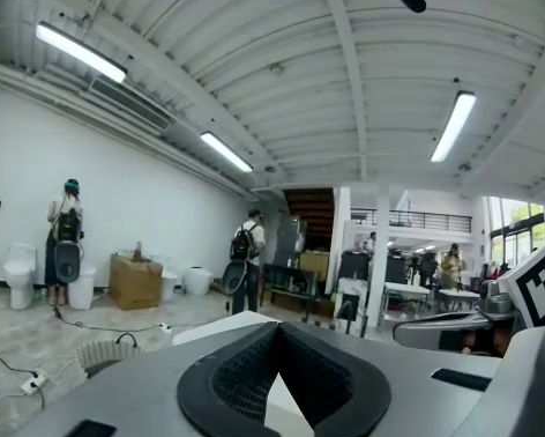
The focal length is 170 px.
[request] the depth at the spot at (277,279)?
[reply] 3.474 meters
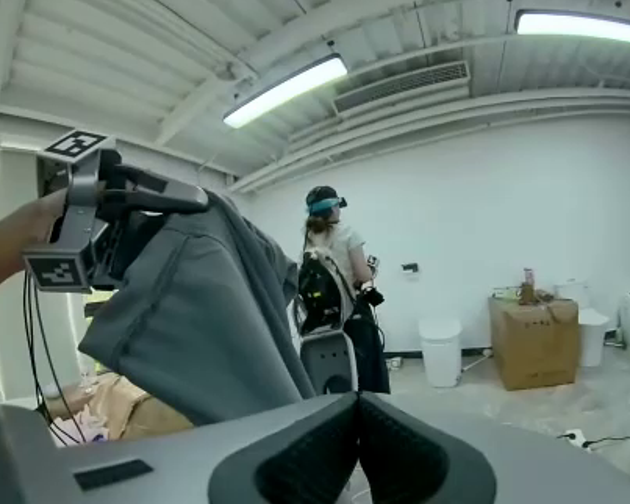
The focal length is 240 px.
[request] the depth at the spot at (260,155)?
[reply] 3.225 meters
